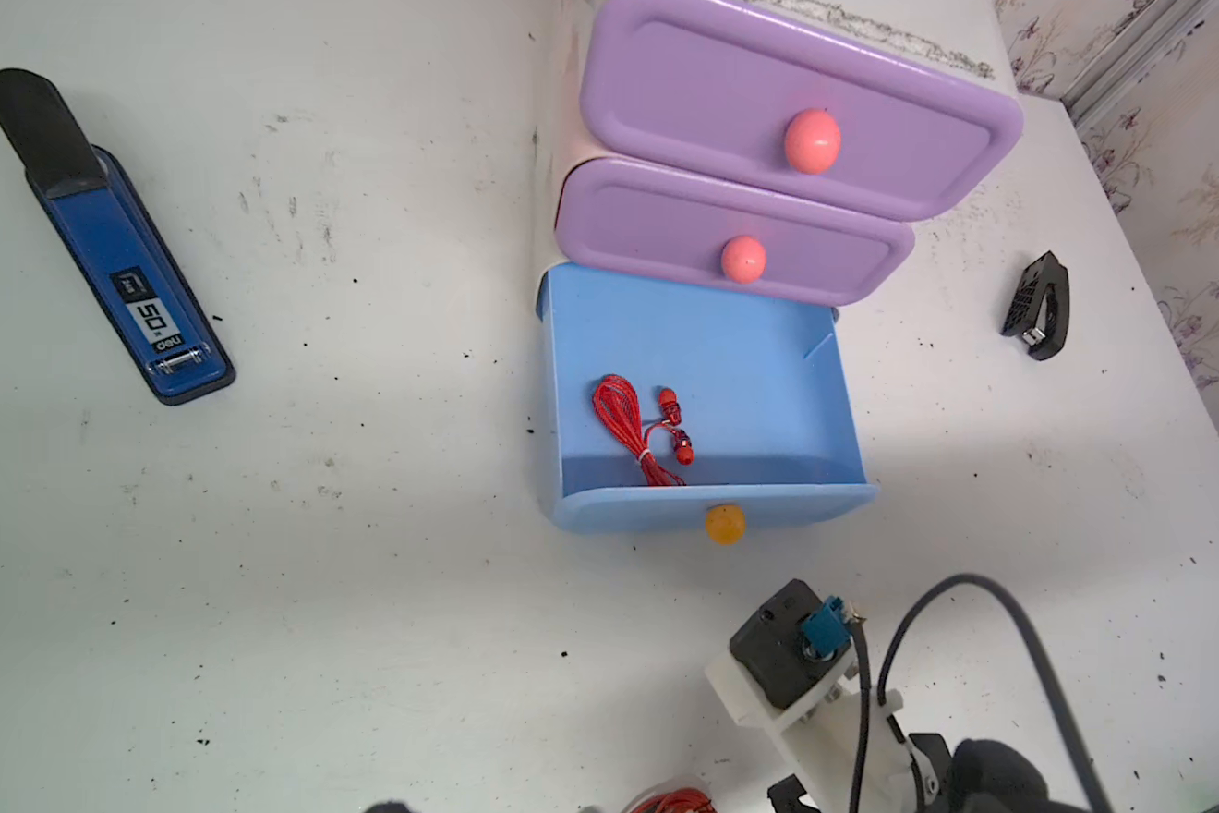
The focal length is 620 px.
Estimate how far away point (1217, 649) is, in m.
0.536
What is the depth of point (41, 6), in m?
0.369
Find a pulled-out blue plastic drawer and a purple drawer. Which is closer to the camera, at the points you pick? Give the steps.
Pulled-out blue plastic drawer: pixel (742, 352), depth ≈ 45.7 cm
Purple drawer: pixel (651, 221), depth ≈ 31.6 cm
Comparison: 31.6 < 45.7
Closer to the camera: purple drawer
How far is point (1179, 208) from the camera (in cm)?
73.6
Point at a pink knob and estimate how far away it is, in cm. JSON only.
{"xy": [811, 140], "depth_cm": 26.1}
